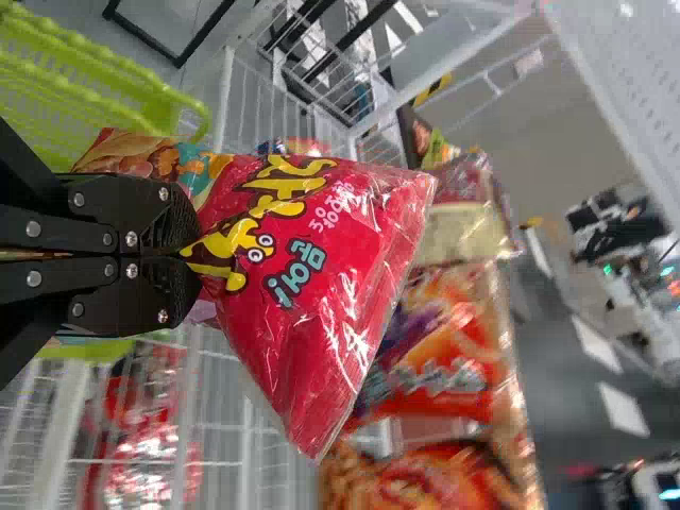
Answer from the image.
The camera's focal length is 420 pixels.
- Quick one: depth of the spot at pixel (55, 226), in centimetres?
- Approx. 10.4 cm.
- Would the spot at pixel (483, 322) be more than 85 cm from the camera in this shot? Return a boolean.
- False
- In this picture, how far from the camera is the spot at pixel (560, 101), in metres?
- Approx. 1.793 m.
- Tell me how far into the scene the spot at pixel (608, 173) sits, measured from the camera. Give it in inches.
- Approx. 86.7 in.
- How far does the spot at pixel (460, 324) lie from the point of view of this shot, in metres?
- Approx. 0.401 m.
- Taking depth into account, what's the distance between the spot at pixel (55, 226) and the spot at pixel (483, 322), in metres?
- Approx. 0.364 m.
